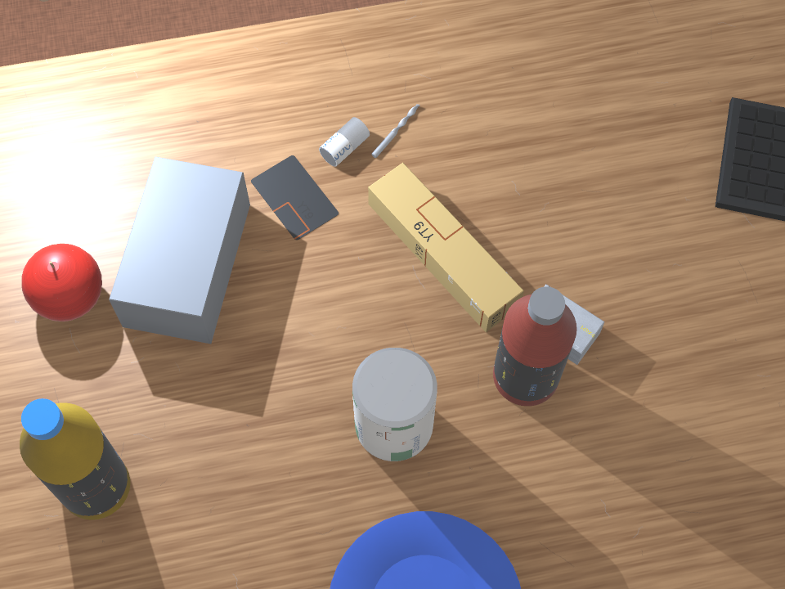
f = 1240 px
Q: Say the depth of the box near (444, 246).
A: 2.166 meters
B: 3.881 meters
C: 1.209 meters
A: C
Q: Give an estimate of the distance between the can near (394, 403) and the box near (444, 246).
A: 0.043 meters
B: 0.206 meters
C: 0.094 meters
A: B
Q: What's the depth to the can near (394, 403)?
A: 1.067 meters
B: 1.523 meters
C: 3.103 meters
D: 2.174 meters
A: A
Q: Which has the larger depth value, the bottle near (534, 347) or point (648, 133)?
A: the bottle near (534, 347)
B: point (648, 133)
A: B
